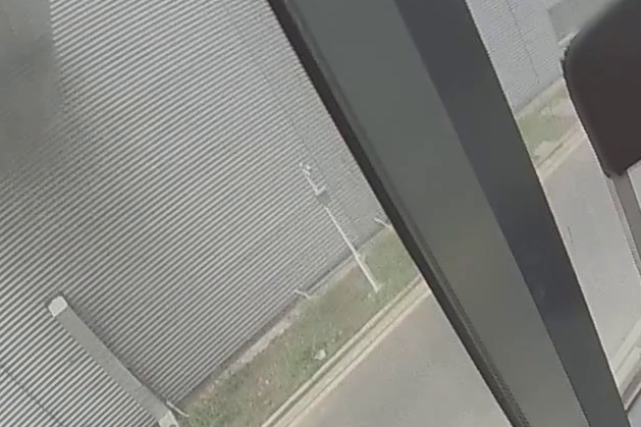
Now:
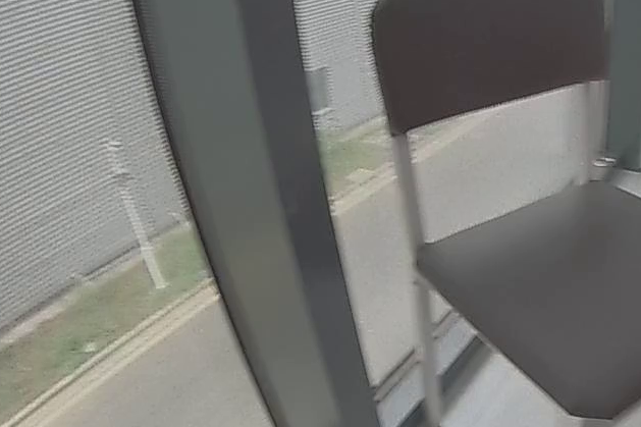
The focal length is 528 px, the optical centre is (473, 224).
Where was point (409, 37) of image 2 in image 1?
[608, 75]
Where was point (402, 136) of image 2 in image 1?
[619, 173]
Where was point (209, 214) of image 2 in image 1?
[455, 296]
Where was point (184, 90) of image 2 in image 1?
[413, 198]
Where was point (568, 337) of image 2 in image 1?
out of view
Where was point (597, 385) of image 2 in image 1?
out of view
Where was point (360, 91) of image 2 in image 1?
[563, 128]
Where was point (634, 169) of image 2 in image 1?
out of view
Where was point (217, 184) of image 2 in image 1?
[461, 275]
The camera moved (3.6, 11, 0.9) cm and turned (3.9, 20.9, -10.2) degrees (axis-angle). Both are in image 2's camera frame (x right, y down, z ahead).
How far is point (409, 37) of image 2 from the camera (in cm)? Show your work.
In image 1: (608, 75)
Lens distortion: too large to triangulate
Depth by eye ≈ 60.9 cm
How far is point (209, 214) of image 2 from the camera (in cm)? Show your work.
In image 1: (455, 296)
Lens distortion: too large to triangulate
Depth by eye ≈ 54.3 cm
